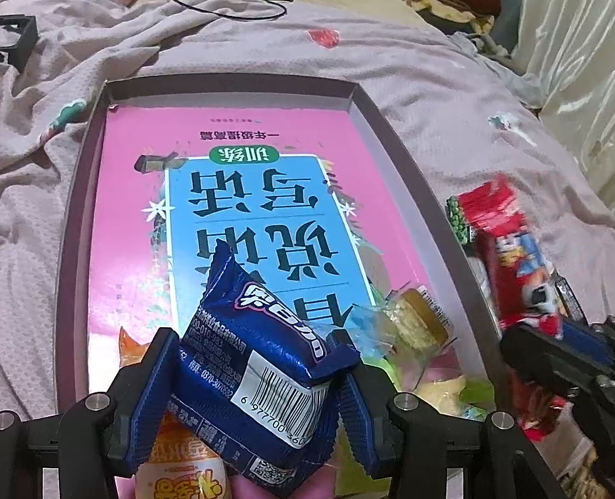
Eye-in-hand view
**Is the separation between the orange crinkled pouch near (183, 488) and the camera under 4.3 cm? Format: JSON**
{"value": false}

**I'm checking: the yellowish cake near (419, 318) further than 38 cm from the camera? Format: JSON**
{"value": false}

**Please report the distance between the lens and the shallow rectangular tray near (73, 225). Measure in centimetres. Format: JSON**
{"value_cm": 14.9}

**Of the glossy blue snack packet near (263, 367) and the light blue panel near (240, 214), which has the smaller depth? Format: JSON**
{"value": "glossy blue snack packet"}

